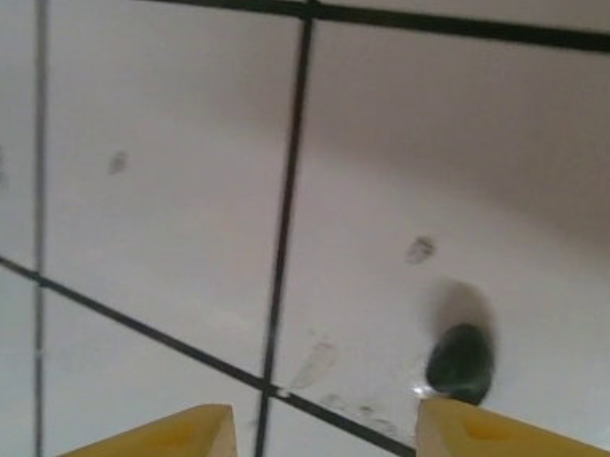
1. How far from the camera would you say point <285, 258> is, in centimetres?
16.5 centimetres
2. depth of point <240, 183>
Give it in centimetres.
16.8 centimetres
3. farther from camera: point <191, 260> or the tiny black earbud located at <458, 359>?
Point <191, 260>
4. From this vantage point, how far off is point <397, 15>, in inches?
5.3 inches
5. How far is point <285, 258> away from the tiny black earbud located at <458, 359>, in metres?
0.052 metres
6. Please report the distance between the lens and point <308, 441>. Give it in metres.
0.172 metres
